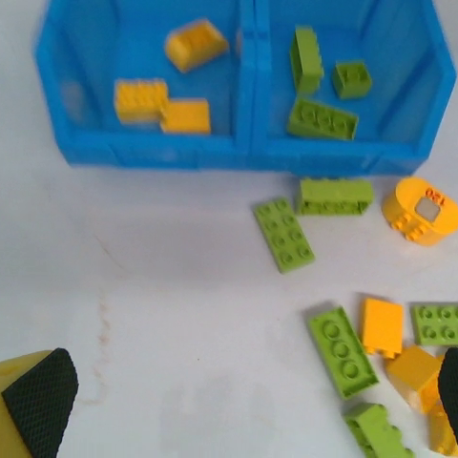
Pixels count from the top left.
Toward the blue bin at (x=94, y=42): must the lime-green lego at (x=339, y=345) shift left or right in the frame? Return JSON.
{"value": "left"}
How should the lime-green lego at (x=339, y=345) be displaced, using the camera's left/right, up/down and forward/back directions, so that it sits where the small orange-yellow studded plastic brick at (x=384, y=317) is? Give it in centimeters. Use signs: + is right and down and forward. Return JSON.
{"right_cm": 3.8, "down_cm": -2.1, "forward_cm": 0.6}
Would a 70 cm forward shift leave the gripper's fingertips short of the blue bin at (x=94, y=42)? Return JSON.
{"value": false}
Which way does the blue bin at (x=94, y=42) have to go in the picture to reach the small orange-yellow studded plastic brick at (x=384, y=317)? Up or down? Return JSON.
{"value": "down"}
